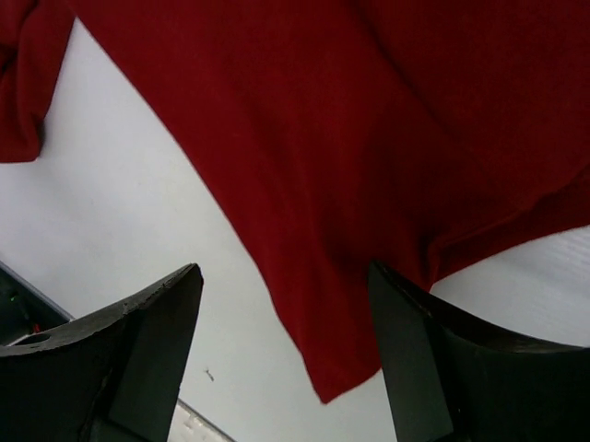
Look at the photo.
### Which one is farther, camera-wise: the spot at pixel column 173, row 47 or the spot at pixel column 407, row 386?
spot at pixel column 173, row 47

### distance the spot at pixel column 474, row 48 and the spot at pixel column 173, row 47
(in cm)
14.4

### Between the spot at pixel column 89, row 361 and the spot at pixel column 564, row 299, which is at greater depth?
spot at pixel column 564, row 299

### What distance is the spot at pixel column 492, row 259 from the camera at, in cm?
15.6

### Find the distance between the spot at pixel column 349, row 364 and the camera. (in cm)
19.5

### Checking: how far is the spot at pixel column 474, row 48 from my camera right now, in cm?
12.8

